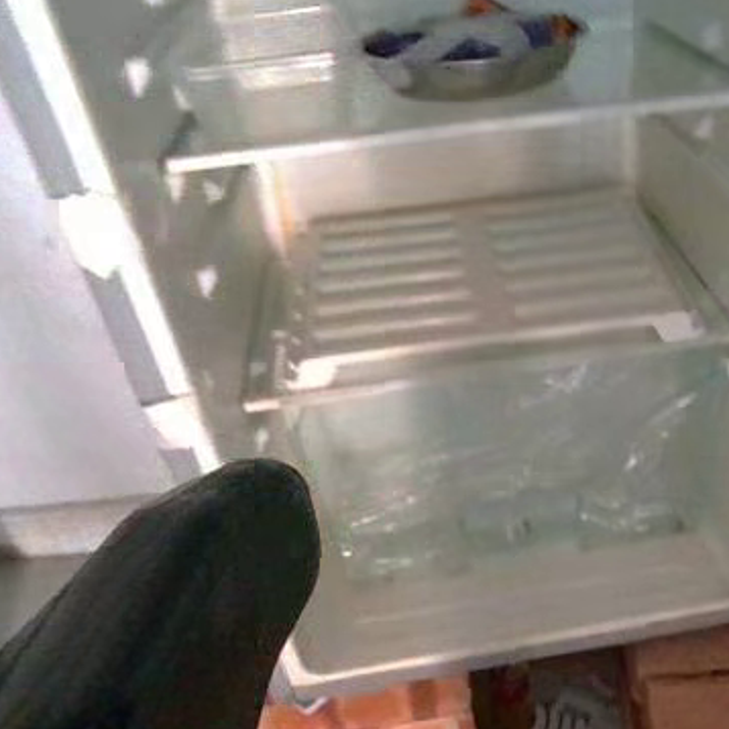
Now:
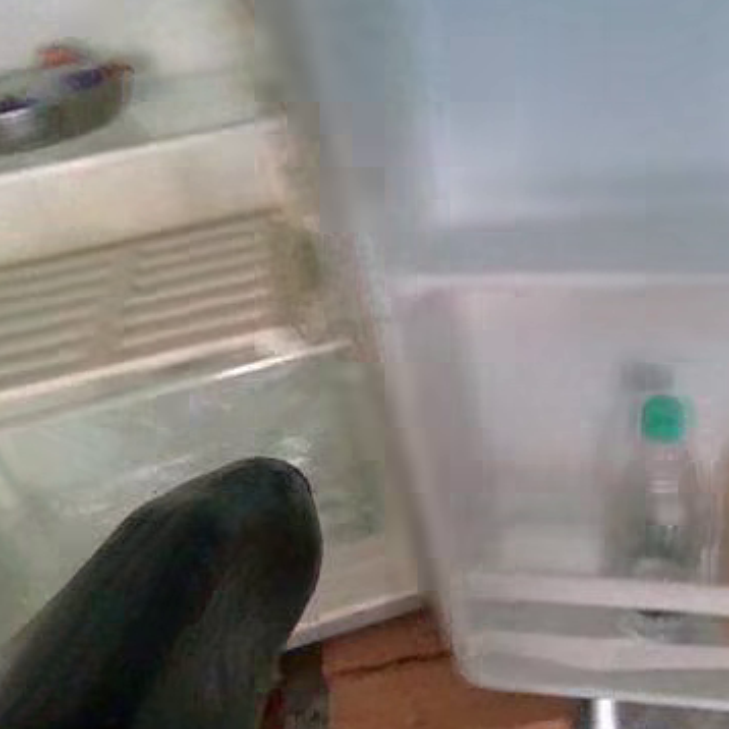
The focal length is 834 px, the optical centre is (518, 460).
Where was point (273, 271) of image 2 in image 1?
[648, 250]
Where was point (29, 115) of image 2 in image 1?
[490, 64]
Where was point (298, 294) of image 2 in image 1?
[681, 277]
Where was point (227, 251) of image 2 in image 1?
[584, 224]
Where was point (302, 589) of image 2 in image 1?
on the gripper
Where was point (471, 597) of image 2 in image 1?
out of view
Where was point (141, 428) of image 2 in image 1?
[506, 400]
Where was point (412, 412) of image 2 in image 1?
out of view
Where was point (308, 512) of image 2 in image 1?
on the gripper
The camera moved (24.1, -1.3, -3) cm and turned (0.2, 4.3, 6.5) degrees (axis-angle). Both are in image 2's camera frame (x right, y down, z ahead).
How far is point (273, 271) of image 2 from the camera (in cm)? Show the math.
Same point in image 1: (648, 250)
Lens distortion: small
Without the rotation = (648, 250) rotated by (-0.2, -4.3, -6.5) degrees = (560, 245)
Shift in x = 560 - 273 = 287 px
Pixels from centre = 560 - 518 = 42 px
Depth = (focal length * move right - pixels from centre * move ahead) / shift = (834 * 24.1 - 42 * (-3)) / 287 = (20099.4 - (-126)) / 287 = 20225.4 / 287 = 70.5 cm
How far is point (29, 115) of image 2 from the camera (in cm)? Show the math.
Same point in image 1: (490, 64)
Lens distortion: small
Without the rotation = (490, 64) rotated by (-0.2, -4.3, -6.5) degrees = (382, 74)
Shift in x = 382 - 29 = 353 px
Pixels from centre = 382 - 518 = -136 px
Depth = (focal length * move right - pixels from centre * move ahead) / shift = (834 * 24.1 - (-136) * (-3)) / 353 = (20099.4 - 408) / 353 = 19691.4 / 353 = 55.8 cm
